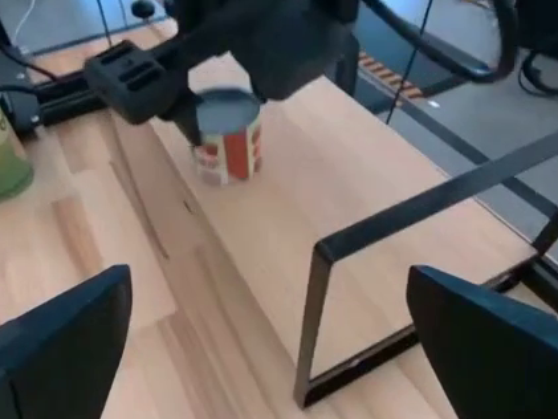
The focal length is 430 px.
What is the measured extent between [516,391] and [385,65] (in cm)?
225.4

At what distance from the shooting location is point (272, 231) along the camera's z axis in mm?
340

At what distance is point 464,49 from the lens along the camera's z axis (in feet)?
7.55

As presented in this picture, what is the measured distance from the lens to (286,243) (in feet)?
1.09

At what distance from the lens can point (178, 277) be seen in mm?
361

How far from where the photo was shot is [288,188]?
1.219 ft

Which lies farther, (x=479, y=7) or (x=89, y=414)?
(x=479, y=7)

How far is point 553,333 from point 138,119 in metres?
0.22

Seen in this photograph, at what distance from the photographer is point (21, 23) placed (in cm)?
250.0

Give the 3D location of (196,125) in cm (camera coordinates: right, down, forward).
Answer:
(-5.9, -6.0, 30.5)

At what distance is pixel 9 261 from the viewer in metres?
0.37

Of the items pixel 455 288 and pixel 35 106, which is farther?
pixel 35 106

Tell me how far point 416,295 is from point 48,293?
33.4 cm

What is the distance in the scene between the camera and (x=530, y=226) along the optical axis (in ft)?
5.02

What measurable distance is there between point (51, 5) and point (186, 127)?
3.04m

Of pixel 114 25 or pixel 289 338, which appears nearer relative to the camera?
pixel 289 338

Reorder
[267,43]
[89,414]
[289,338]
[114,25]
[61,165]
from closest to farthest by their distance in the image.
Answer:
[89,414] → [267,43] → [289,338] → [61,165] → [114,25]

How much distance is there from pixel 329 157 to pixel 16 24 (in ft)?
9.52

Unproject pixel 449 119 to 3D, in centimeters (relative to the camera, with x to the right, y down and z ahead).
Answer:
(71.9, -38.1, 191.2)

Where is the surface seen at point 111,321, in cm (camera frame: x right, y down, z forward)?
(-3.6, 2.4, 8.9)

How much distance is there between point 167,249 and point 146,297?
0.164 feet

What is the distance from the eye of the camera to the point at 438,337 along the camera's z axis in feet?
0.32

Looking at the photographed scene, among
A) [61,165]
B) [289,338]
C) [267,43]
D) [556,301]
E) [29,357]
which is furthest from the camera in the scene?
[61,165]
